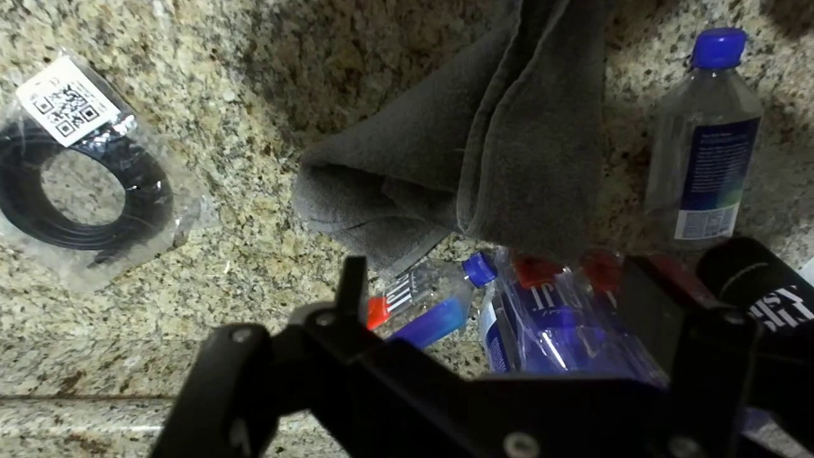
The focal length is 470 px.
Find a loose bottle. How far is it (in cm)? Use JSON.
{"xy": [432, 299], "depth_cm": 46.8}
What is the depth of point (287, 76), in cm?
37.1
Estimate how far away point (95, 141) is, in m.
0.36
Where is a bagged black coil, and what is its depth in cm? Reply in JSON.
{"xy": [82, 185], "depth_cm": 41.3}
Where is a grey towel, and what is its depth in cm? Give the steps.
Position in the image: (535, 159)
Edge pixels: (328, 137), (603, 137)
Size in pixels = 603 − 328 = 275 px
Physical size ≈ 20.8 cm
Depth = focal length × physical size / size in pixels = 470 × 20.8 / 275 = 35.5 cm
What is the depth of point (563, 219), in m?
0.33
